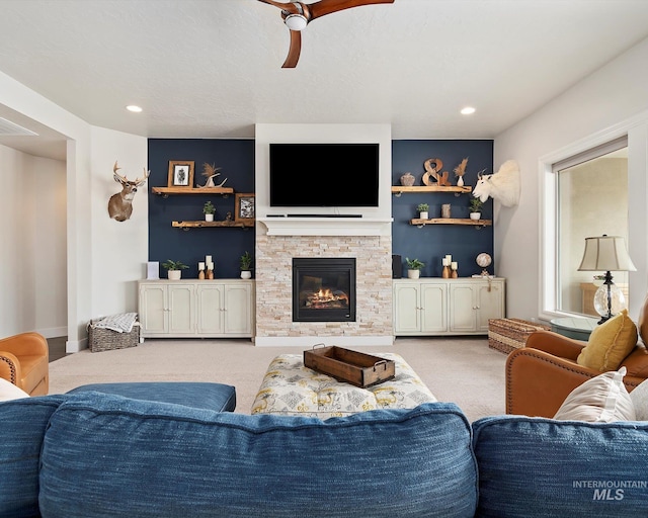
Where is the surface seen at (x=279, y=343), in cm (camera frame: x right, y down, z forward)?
(-55, 105, 470)

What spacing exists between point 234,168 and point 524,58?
3.68 metres

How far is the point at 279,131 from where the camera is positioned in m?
4.73

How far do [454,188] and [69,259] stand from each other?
16.1ft

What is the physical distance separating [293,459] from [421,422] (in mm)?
202

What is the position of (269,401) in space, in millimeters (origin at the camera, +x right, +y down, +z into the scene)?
(-258, 678, 1799)

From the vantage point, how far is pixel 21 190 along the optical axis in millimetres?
5078

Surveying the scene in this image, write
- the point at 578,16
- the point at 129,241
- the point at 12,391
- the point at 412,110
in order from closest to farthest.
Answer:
the point at 12,391
the point at 578,16
the point at 412,110
the point at 129,241

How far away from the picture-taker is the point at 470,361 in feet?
12.8

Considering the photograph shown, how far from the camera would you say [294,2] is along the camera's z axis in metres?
2.20

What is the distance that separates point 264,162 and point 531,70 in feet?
9.76

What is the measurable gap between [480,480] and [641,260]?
10.4 ft

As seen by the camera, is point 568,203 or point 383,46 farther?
point 568,203

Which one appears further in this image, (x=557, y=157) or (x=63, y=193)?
(x=63, y=193)

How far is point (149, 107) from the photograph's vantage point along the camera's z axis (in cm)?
413

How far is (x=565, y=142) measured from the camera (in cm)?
373

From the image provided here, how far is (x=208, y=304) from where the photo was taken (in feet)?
16.0

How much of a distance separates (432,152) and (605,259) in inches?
123

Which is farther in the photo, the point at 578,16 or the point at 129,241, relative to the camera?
the point at 129,241

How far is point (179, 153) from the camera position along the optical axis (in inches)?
207

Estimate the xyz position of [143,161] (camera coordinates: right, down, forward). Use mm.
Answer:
(-2490, -1346, 5203)

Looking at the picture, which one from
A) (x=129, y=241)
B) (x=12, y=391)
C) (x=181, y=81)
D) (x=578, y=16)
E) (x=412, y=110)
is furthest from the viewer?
(x=129, y=241)

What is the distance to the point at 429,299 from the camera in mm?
4902
